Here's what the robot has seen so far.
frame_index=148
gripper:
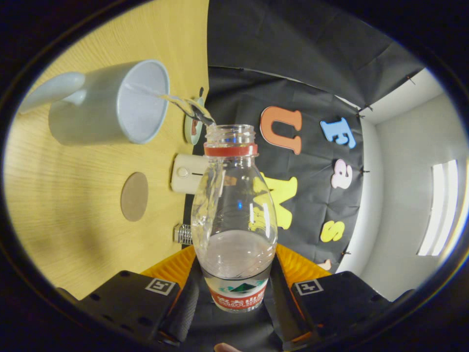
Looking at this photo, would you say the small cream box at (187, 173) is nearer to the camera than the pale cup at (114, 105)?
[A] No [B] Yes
A

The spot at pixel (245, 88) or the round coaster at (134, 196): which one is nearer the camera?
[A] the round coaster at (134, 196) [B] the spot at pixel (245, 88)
A

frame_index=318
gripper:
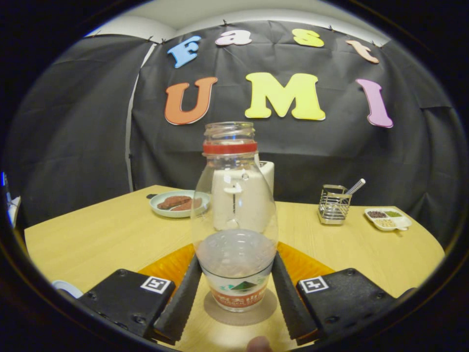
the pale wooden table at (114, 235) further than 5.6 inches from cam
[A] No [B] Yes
B

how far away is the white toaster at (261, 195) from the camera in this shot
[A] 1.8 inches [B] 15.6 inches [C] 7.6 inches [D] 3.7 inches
D

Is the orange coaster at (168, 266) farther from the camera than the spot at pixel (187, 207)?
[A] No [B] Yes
A

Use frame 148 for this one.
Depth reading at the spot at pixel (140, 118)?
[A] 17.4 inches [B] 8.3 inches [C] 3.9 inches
C

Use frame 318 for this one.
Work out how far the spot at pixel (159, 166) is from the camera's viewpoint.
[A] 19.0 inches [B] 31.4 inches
B

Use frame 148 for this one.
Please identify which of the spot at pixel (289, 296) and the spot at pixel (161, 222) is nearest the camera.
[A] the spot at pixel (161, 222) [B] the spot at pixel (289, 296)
B

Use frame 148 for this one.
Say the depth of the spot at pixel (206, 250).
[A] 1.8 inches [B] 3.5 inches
B

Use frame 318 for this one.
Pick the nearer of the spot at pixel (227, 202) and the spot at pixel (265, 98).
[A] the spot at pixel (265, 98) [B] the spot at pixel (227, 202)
B

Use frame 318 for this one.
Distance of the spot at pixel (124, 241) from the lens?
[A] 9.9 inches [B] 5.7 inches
A

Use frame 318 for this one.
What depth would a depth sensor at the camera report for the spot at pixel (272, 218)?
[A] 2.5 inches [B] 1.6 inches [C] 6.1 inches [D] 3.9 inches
D

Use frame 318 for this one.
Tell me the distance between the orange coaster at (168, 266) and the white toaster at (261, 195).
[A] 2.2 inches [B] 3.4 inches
B

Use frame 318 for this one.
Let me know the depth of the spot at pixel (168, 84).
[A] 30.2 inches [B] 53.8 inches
A

